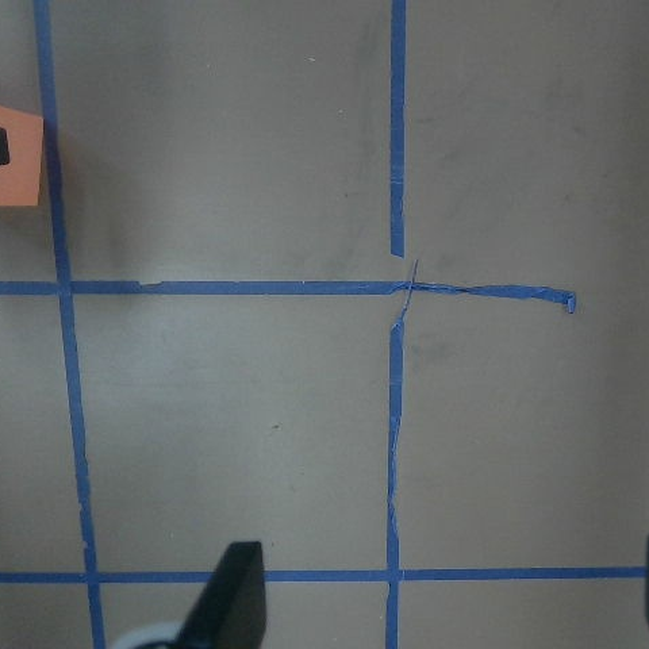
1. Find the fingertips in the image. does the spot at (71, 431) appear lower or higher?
higher
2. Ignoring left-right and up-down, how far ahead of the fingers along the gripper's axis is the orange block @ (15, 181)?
roughly 267 mm
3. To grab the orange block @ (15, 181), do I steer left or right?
left
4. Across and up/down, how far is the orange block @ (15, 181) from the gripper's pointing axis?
left: 273 mm / up: 127 mm
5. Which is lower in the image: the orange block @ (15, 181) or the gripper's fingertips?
the gripper's fingertips
